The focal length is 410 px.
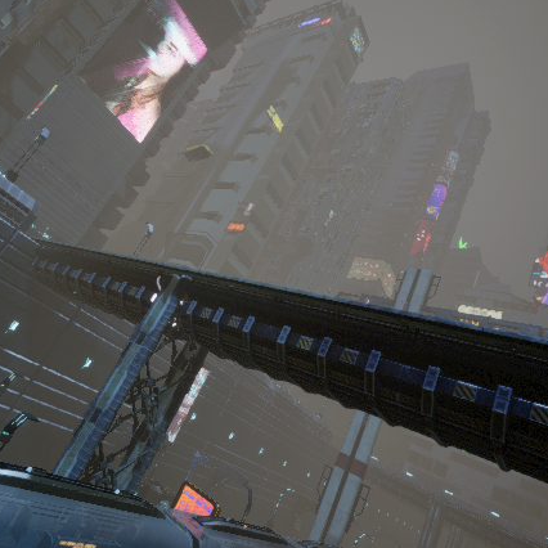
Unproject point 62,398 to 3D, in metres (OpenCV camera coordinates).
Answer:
(-13.75, 8.02, 25.74)

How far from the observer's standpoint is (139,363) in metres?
14.1

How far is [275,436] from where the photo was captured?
45.9m

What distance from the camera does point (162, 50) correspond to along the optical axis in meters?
58.5

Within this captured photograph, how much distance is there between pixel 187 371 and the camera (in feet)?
53.5

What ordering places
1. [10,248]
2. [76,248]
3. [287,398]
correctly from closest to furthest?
[76,248] < [10,248] < [287,398]

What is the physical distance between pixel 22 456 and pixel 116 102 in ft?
160

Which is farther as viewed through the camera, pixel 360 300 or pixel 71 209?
pixel 360 300

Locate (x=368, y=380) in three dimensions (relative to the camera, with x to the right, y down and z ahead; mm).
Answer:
(2214, 2530, 10189)

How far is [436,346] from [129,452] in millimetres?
12141

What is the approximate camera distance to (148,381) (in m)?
14.5

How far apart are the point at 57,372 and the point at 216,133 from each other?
59.2 meters

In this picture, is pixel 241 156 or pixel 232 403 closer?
pixel 232 403

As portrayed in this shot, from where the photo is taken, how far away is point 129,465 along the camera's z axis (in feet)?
47.4

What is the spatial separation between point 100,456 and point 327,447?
4728 centimetres

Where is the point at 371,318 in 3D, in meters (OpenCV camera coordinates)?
(2.51, 1.16, 11.16)

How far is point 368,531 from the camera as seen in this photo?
71.8 meters

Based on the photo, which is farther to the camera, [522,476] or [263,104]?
[522,476]

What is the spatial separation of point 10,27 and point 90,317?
2465 cm

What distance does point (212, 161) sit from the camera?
7002 centimetres

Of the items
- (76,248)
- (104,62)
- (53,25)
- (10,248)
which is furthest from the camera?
(104,62)

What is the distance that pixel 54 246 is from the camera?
74.1 ft

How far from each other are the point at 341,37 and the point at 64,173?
2525 inches
